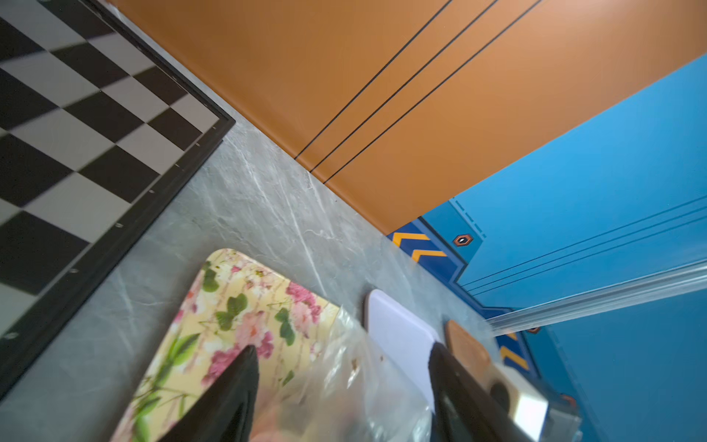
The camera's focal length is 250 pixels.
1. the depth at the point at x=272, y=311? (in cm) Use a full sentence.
The camera is separated from the point at x=272, y=311 by 26.5 centimetres.
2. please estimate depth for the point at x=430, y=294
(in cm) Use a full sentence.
The range from the camera to the point at x=430, y=294 is 58.4 centimetres.
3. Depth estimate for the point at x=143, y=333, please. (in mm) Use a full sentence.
The point at x=143, y=333 appears at a camera distance of 184 millimetres.
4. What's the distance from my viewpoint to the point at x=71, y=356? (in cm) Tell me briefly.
The point at x=71, y=356 sits 15.5 centimetres from the camera.
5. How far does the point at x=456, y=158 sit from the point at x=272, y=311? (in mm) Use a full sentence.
The segment joining the point at x=272, y=311 and the point at x=456, y=158 has a length of 380 millimetres.
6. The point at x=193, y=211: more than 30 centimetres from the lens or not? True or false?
False
